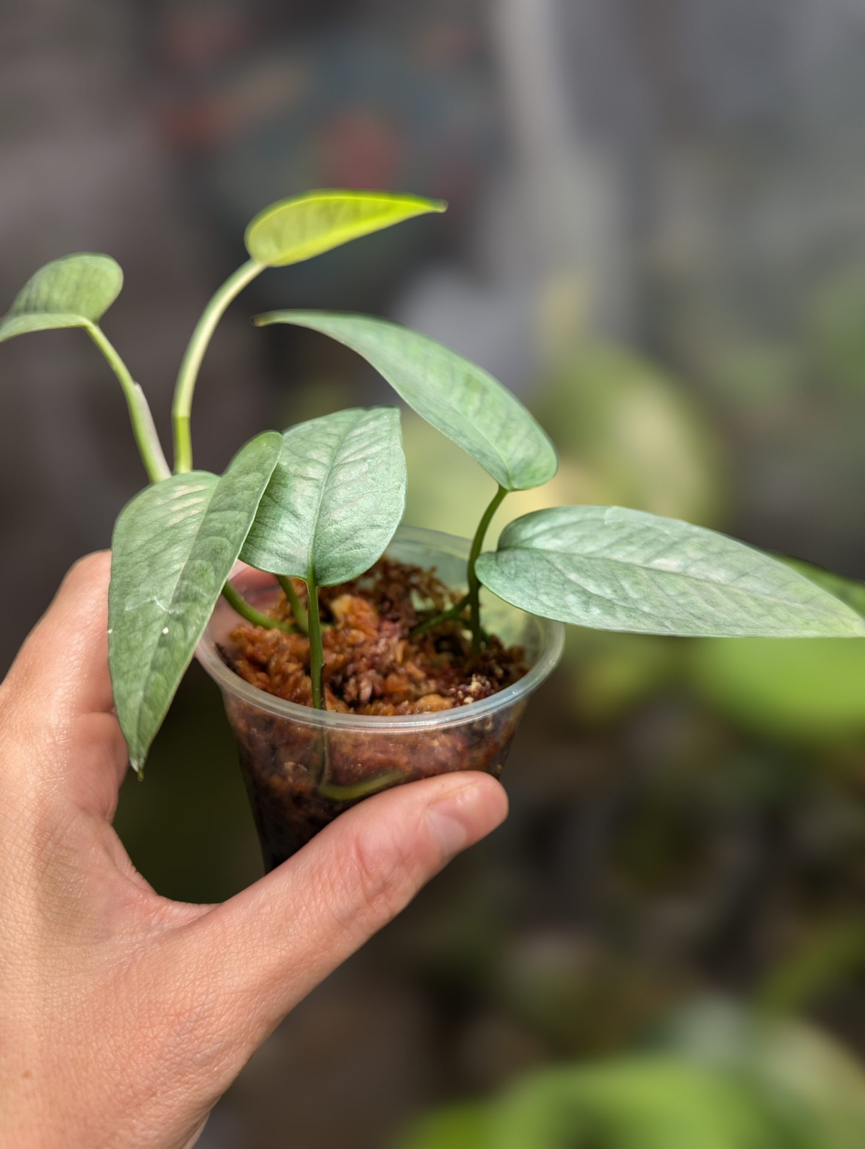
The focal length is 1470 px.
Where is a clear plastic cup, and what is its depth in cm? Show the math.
Location: (366, 747)
Edge pixels: (245, 771), (562, 626)
Apparent size = sqrt((562 - 245)**2 + (771 - 626)**2) = 349 px
True size ~ 7.2 cm
Depth = focal length * true size / apparent size = 1470 * 7.2 / 349 = 30.3 cm
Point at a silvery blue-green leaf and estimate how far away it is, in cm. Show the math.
Location: (175, 580)
Edge pixels: (131, 762), (267, 431)
Apparent size = sqrt((267 - 131)**2 + (762 - 431)**2) = 358 px
True size ~ 6.1 cm
Depth = focal length * true size / apparent size = 1470 * 6.1 / 358 = 25.0 cm
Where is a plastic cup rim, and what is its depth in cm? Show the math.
Location: (395, 719)
Edge pixels: (227, 692), (561, 650)
Apparent size = sqrt((561 - 227)**2 + (692 - 650)**2) = 337 px
True size ~ 6.8 cm
Depth = focal length * true size / apparent size = 1470 * 6.8 / 337 = 29.7 cm
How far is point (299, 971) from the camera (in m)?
0.292
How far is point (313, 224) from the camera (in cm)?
32.1
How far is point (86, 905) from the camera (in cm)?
29.8
